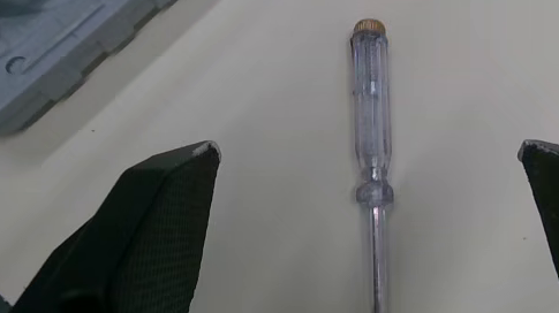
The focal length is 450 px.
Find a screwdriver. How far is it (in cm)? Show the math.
Pixel: (374, 145)
Endpoints: (360, 204), (392, 202)
Size in pixels = sqrt((392 - 360)**2 + (204 - 202)**2) = 32 px
Real size ~ 1.1 cm
Depth = focal length * real size / size in pixels = 450 * 1.1 / 32 = 15.5 cm
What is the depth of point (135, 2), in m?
0.163
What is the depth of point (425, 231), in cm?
15.8
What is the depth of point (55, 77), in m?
0.154
